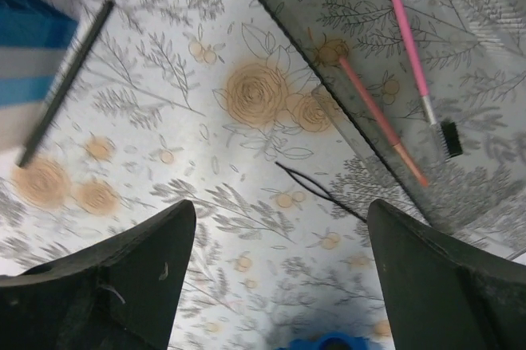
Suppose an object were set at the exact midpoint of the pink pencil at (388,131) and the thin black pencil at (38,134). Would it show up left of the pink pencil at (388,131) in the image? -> yes
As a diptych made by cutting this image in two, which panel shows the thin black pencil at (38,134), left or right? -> left
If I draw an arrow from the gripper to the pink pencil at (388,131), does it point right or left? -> right
